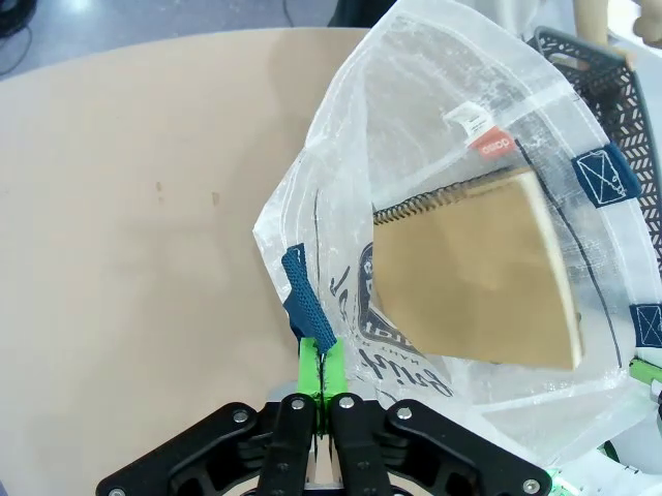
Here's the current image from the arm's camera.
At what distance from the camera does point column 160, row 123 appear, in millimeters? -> 341 millimeters
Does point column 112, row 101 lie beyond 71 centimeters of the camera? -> nope
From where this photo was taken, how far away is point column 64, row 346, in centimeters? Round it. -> 31 centimeters
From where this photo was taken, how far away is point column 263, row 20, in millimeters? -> 1257 millimeters
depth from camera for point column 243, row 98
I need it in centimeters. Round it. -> 36 centimeters
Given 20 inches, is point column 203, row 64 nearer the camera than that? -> yep
